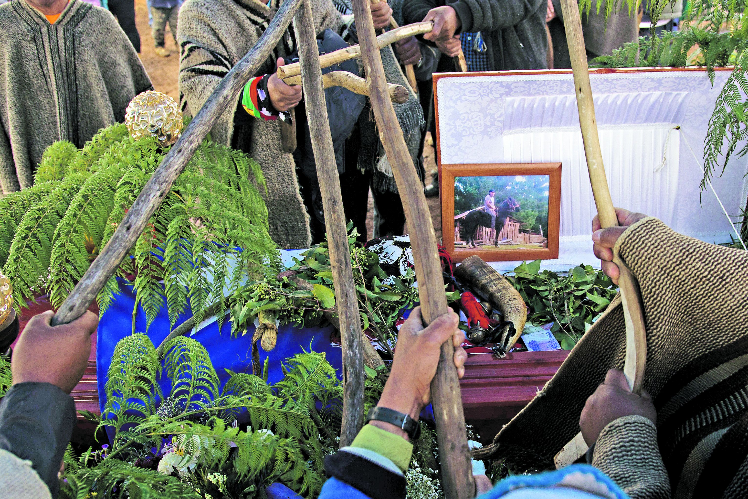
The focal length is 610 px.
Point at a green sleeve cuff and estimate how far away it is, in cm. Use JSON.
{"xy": [385, 445], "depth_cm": 82.0}
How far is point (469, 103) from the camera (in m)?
1.649
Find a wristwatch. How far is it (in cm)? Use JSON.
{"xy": [395, 420], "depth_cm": 83.4}
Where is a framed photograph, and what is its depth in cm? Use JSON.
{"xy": [500, 211], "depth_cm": 166.4}
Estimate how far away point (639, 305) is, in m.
0.963
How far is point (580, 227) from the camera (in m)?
1.722
